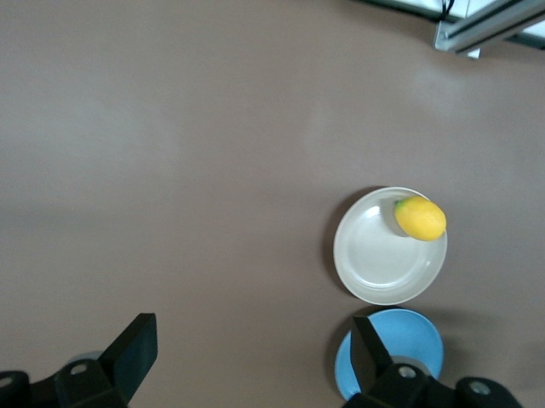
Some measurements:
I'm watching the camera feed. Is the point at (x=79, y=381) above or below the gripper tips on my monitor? below
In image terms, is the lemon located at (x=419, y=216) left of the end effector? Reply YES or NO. NO
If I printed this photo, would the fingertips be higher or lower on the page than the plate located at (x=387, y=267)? lower
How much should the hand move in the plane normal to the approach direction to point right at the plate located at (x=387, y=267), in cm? right by 19.8 centimeters, down by 7.3 centimeters
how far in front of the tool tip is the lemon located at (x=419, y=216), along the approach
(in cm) 33.7 centimeters
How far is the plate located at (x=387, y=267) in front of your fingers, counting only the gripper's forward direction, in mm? 387 millimeters
